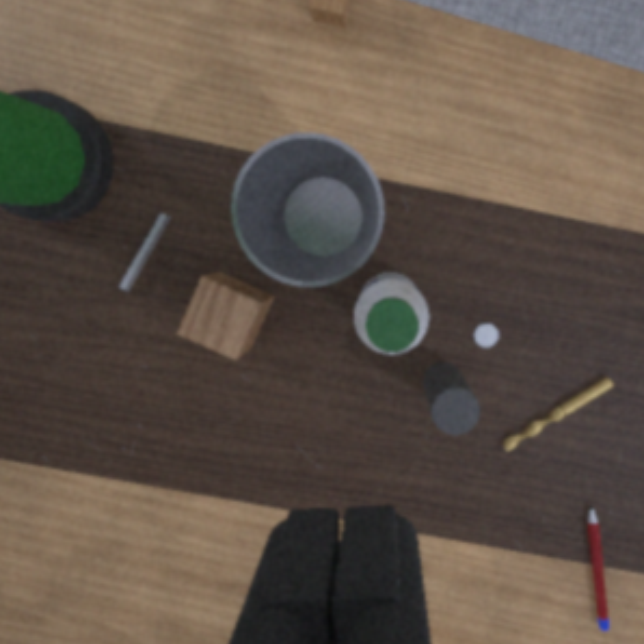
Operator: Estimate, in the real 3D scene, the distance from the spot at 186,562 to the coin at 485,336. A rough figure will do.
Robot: 30 cm
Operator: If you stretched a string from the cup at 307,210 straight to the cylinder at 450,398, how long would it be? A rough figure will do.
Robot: 17 cm
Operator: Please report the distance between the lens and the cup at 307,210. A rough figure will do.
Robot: 39 cm
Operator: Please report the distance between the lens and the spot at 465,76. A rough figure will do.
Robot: 37 cm
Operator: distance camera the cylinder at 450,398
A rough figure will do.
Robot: 33 cm
